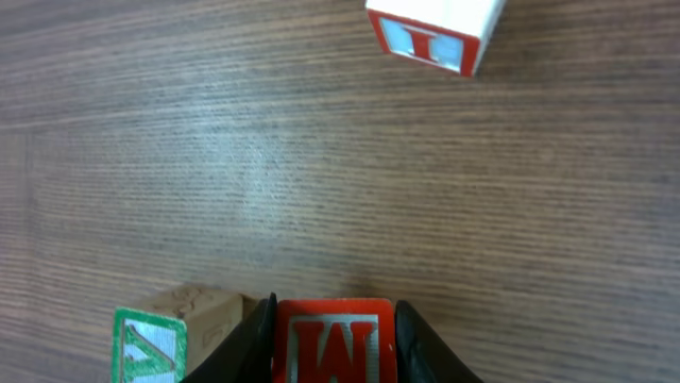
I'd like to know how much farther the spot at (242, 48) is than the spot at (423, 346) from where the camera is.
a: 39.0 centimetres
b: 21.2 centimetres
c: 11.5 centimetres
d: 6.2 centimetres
d
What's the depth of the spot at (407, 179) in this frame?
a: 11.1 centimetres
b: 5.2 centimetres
a
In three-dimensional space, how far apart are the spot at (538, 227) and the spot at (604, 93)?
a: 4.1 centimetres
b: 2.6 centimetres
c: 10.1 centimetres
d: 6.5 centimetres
a
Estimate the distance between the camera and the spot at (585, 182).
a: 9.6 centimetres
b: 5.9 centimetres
a
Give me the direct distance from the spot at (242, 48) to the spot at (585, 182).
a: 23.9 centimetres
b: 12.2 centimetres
b
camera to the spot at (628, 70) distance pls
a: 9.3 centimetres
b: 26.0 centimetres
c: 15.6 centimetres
a
